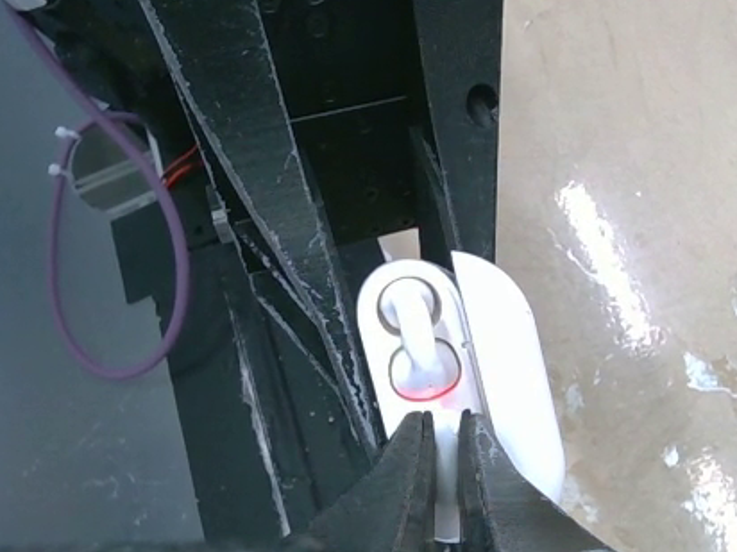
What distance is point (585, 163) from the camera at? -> about 42.4 centimeters
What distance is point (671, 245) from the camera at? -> about 38.8 centimeters
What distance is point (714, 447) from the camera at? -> about 34.1 centimeters
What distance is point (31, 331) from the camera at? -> about 49.3 centimeters
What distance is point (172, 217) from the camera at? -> about 45.6 centimeters
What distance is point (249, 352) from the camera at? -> about 43.9 centimeters
